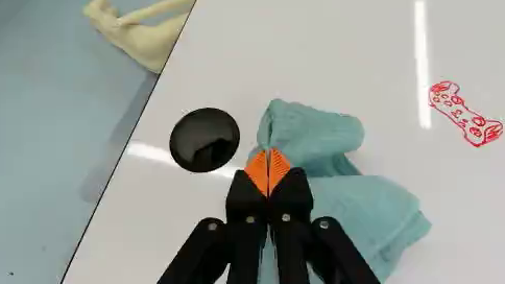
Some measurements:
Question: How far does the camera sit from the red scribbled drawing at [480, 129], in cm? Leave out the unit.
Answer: 32.0

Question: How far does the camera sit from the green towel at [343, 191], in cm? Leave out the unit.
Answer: 19.2

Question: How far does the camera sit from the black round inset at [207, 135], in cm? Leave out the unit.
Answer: 32.2

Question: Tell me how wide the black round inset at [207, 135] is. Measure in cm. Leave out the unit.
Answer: 8.7

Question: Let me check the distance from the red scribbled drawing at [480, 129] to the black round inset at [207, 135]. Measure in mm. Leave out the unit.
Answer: 356

